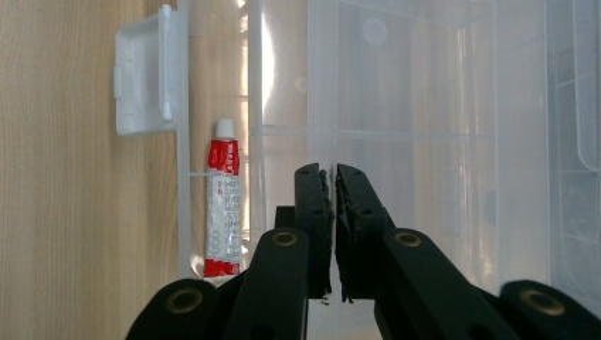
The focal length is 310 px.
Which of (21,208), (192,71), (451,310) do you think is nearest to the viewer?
(451,310)

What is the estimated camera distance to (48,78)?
220 mm

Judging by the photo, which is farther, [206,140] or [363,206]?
[206,140]

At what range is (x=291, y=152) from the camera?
0.282 meters

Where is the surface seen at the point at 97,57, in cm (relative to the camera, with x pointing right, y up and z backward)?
(-15.4, 8.6, -23.3)

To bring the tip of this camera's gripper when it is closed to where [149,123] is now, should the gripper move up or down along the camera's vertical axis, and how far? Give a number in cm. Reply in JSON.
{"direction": "up", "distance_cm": 3.2}

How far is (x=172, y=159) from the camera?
251mm

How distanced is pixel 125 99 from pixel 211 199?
8.8cm

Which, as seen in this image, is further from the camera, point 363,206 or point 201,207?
point 201,207

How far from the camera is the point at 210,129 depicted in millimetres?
263

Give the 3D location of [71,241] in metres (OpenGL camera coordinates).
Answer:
(-0.165, -0.052, -0.221)

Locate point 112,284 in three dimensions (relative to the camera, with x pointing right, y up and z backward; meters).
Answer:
(-0.141, -0.086, -0.230)

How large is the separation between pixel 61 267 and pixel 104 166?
7.7 cm

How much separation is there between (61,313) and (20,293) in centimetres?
2.9

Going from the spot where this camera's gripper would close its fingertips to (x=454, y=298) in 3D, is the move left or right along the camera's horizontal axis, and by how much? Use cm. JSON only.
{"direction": "right", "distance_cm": 1.8}

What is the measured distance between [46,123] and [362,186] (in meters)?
0.240

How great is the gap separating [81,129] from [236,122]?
115 millimetres

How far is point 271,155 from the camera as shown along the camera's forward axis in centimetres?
27.5

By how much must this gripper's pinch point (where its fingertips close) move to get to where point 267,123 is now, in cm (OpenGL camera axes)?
(-3.8, 4.7, -16.2)

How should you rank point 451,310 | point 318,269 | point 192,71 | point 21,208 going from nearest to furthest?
1. point 451,310
2. point 318,269
3. point 21,208
4. point 192,71

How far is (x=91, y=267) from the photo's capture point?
0.740 feet

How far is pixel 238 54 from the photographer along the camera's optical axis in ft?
0.904

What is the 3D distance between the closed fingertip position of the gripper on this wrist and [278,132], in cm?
17.3

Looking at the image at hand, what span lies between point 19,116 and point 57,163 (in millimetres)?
39

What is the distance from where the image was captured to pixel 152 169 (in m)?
0.245

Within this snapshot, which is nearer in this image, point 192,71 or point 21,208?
point 21,208

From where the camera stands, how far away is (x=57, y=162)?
22.0cm
